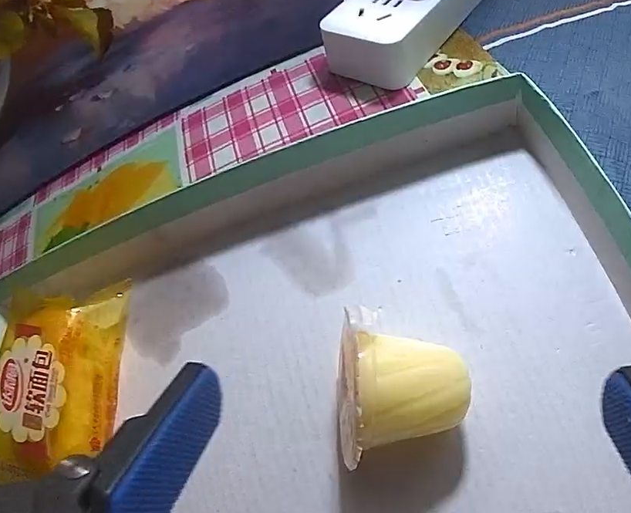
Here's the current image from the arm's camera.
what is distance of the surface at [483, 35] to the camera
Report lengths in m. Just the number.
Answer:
0.230
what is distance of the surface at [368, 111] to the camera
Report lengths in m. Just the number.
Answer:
0.224
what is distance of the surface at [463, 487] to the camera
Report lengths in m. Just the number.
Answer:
0.136
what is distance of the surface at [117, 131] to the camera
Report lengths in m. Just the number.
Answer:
0.271
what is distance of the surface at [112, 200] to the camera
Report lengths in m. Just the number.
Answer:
0.252
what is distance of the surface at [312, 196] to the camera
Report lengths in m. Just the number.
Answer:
0.203
